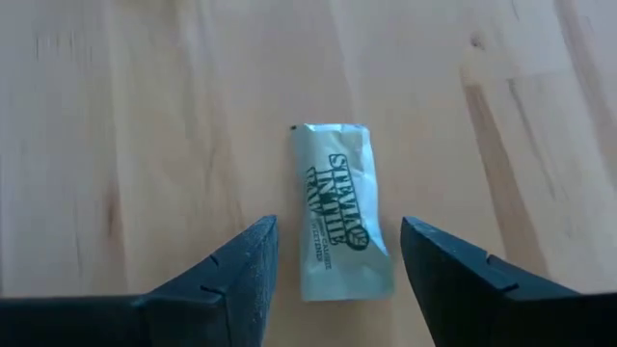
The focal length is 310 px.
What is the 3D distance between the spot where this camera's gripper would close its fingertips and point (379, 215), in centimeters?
1.3

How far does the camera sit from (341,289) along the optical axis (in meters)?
0.100

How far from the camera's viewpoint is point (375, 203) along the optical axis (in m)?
0.107

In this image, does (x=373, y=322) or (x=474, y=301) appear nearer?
(x=474, y=301)

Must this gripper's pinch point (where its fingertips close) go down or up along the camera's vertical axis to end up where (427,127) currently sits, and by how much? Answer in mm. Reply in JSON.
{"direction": "up", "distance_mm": 36}

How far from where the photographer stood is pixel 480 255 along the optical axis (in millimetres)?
75

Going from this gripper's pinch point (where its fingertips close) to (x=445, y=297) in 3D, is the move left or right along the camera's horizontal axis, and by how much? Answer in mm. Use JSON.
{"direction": "right", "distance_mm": 22}

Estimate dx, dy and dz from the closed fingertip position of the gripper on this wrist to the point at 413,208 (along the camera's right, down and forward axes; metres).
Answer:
(0.024, -0.007, 0.001)

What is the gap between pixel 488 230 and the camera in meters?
0.109

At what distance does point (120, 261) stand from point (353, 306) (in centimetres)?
8.2

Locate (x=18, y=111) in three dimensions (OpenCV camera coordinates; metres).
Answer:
(-0.110, -0.024, 0.116)

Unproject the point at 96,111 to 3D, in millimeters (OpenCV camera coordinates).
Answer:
(-81, -24, 116)

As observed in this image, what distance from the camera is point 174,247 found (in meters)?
0.108

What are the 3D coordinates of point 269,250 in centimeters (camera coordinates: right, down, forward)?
(-1.3, 2.2, 9.2)

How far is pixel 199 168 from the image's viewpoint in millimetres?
112

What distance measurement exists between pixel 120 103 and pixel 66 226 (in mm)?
48

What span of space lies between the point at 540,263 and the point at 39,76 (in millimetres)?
195

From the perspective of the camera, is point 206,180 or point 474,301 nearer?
point 474,301

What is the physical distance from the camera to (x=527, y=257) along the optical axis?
0.108m

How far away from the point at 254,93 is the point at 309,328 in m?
0.085

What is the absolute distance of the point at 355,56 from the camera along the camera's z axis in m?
0.118

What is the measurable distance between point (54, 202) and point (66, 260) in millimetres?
21

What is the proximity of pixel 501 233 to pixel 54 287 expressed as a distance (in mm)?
156

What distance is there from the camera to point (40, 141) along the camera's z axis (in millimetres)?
114
